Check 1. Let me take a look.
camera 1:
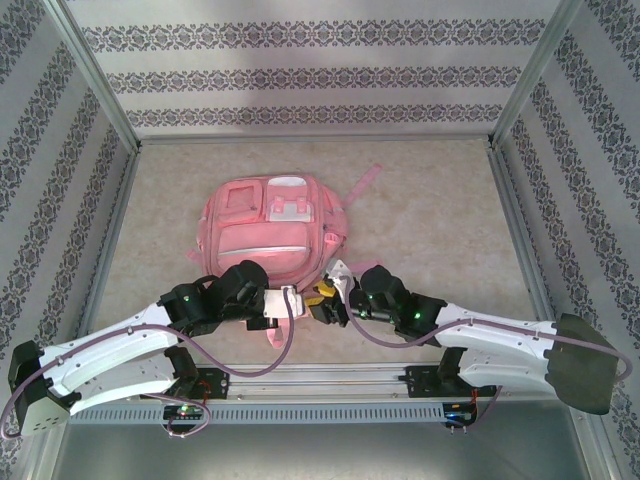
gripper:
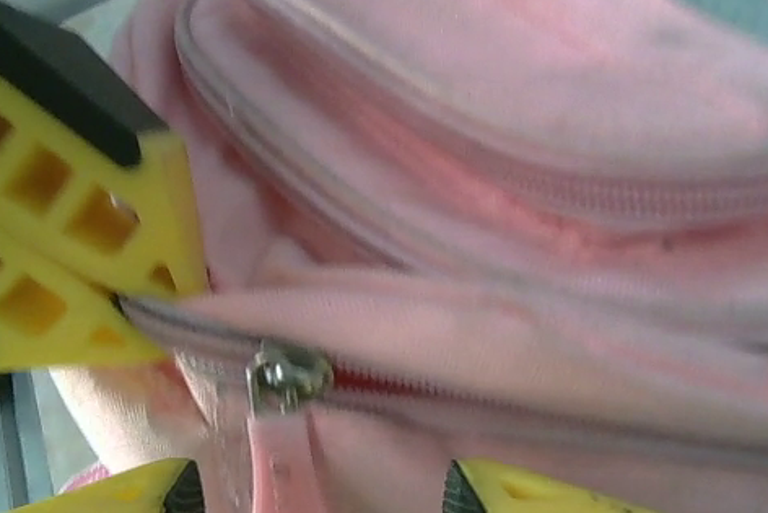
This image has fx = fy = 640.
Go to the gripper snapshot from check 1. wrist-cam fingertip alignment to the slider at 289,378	Left by 0.2 in / up by 0.3 in
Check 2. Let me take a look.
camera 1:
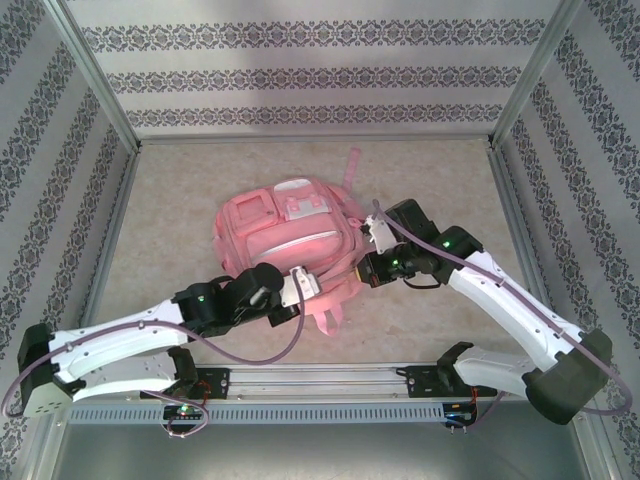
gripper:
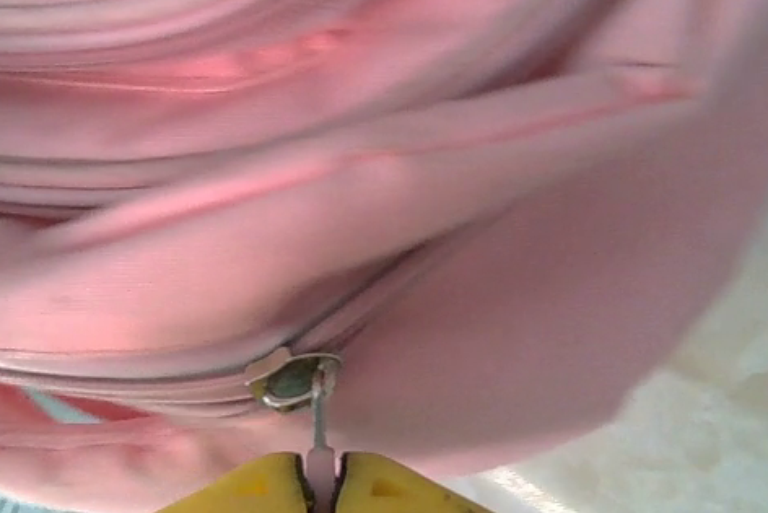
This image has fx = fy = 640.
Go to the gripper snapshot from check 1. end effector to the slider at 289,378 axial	0.6 in
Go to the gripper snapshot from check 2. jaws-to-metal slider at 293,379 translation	Left by 0.2 in / up by 0.7 in / forward by 0.1 in
